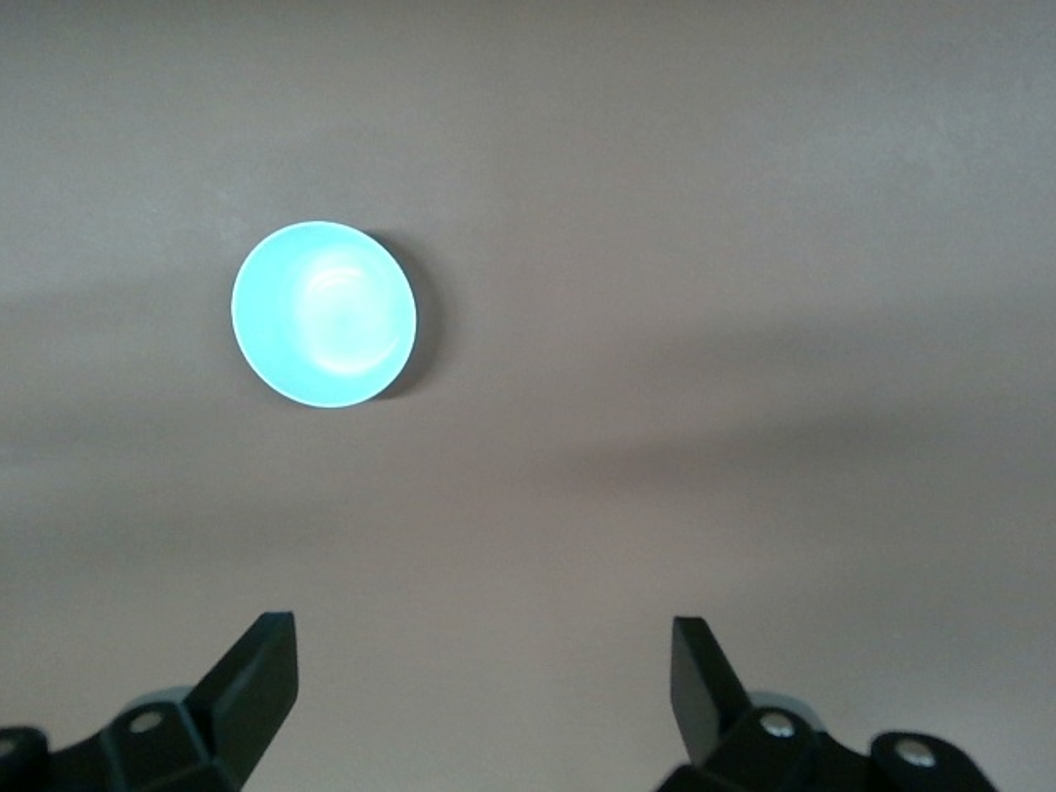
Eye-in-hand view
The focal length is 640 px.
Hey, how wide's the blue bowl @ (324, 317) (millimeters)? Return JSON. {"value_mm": 118}
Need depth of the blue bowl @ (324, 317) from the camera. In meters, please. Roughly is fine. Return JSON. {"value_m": 0.45}
